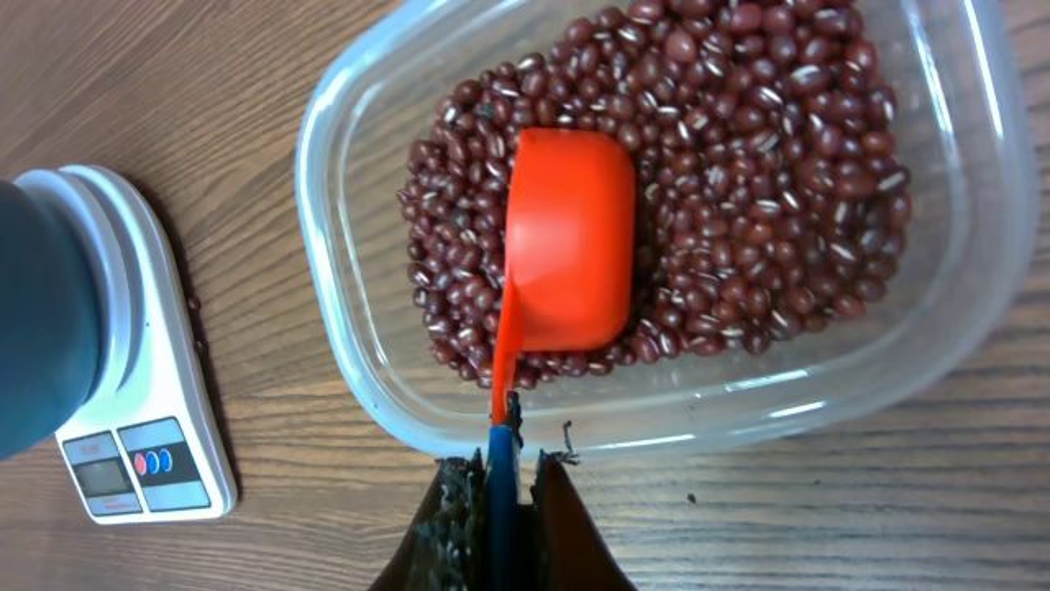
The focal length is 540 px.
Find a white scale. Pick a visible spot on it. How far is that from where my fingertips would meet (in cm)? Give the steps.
Where the fingertips would meet: pixel (519, 489), depth ≈ 9.5 cm
White scale: pixel (140, 444), depth ≈ 31.1 cm
Ahead = object depth − fingertip depth = 31.1 − 9.5 = 21.6 cm
Right of the fingertips ≈ -22.3 cm
Down from the fingertips ≈ 5.4 cm
Distance = √(ahead² + right² + down²) = √(21.6² + (-22.3)² + 5.4²) = 31.5 cm
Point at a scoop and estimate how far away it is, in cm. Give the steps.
Location: (570, 207)
Edge pixels: (506, 275), (630, 286)
Span in pixels = √((630 − 506)² + (286 − 275)²) = 124 px
Physical span ≈ 3.1 cm
Distance from the camera = focal length × physical span / span in pixels = 540 × 3.1 / 124 = 13.5 cm
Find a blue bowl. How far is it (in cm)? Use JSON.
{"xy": [50, 301], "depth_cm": 24.8}
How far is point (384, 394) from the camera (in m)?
0.15
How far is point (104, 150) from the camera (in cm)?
33.6
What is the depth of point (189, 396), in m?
0.29
